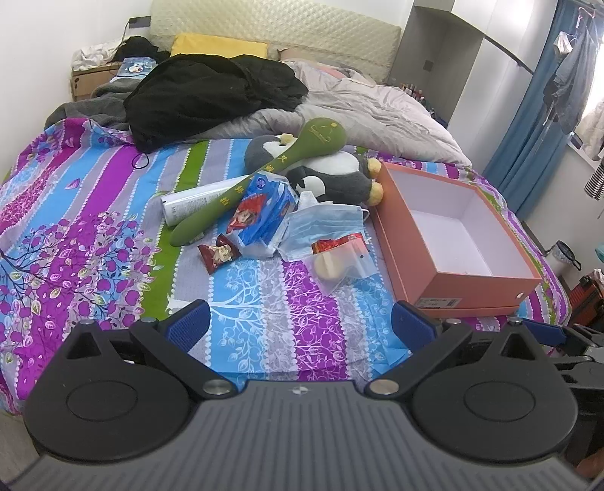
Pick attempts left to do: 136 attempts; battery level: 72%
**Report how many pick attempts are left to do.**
136 attempts

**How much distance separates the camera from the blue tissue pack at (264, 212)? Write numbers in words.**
nineteen inches

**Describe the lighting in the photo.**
The room is brightly lit, with especially strong light on the right near the curtain.

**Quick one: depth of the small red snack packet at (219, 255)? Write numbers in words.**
eighteen inches

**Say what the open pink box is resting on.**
The open pink box is resting on the bed, on top of the colourful patterned bedding.

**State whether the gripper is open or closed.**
The gripper is open, with its two blue-tipped fingers spread wide apart.

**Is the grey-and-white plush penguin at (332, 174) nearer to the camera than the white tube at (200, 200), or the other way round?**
the white tube

